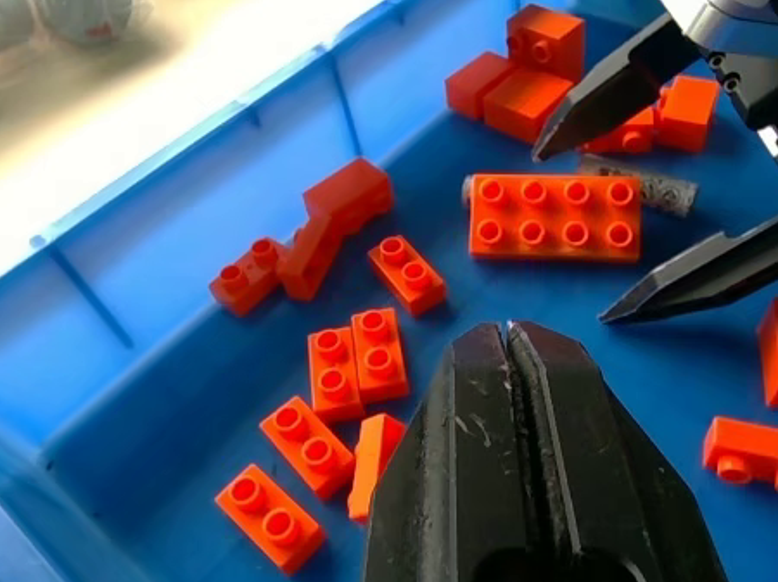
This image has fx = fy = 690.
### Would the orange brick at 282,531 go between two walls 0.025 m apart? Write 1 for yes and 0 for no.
1

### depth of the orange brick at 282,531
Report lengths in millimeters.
Approx. 180 mm

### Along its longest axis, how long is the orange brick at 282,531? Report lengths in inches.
Approx. 1.1 in

